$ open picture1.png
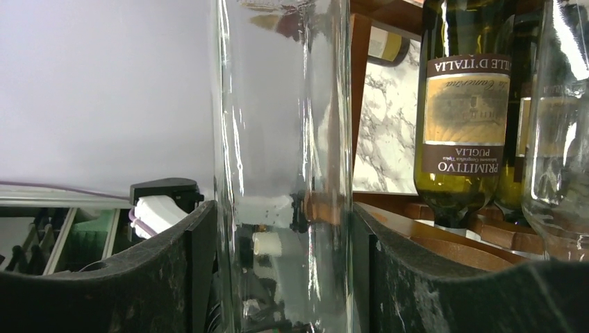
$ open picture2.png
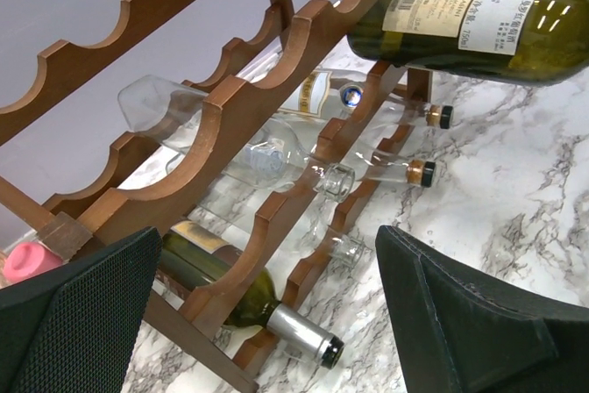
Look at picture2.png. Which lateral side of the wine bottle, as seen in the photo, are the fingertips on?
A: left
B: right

A

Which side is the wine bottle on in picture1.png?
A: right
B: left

A

